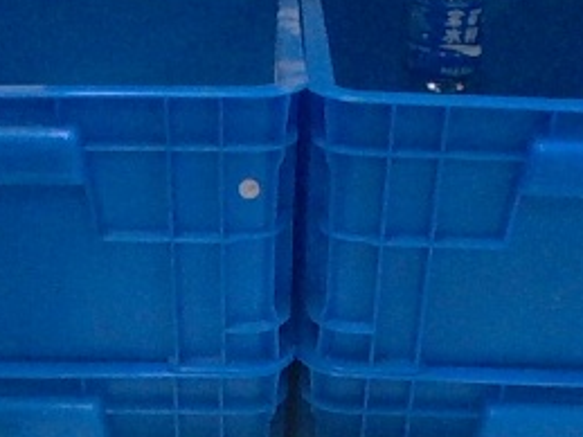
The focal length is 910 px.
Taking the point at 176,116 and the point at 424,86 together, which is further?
the point at 424,86

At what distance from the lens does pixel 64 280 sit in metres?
0.48

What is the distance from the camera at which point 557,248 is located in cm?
48.4

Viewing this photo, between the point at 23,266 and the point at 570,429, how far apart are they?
31.8 centimetres

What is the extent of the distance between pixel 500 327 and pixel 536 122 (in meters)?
0.12

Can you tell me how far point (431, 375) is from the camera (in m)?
0.51

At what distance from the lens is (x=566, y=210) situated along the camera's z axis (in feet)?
1.56

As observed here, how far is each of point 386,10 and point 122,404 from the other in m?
0.47

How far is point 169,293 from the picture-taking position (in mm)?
484

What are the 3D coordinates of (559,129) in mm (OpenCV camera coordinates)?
(130, -42, 454)

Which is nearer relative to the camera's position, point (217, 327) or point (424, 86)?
point (217, 327)

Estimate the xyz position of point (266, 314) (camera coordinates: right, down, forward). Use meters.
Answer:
(-0.014, 0.053, 0.497)

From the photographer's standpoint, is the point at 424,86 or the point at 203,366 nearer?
the point at 203,366

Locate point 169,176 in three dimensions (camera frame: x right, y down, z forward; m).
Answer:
(-0.060, -0.020, 0.456)

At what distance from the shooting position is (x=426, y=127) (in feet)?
1.49

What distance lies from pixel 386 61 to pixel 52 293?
0.45m

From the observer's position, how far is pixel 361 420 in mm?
527

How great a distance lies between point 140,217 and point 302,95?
10.2 centimetres

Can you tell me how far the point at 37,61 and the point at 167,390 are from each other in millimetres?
443

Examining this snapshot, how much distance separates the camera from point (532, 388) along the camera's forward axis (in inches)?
20.38

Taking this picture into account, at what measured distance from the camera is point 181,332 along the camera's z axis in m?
0.50
